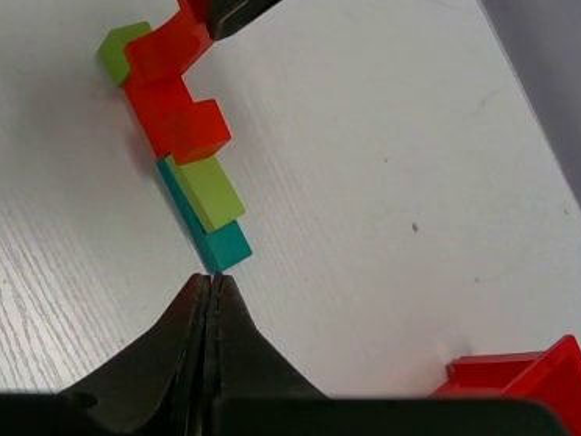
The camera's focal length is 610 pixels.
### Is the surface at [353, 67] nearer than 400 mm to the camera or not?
No.

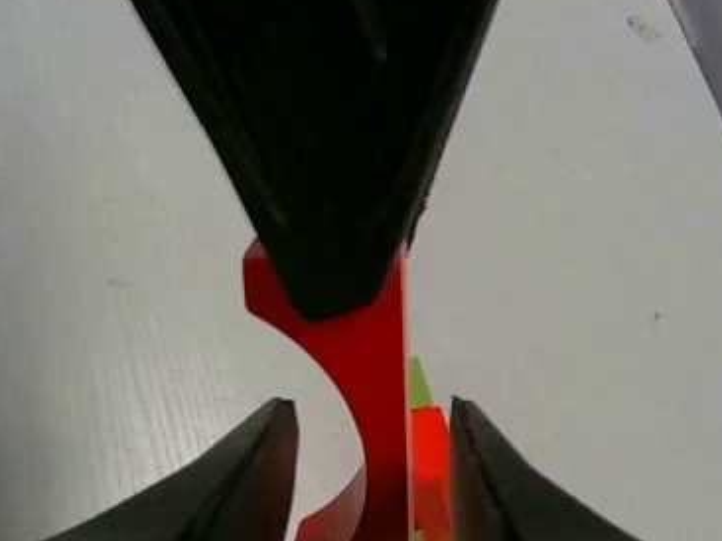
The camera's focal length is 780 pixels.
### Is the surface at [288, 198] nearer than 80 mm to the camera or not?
No.

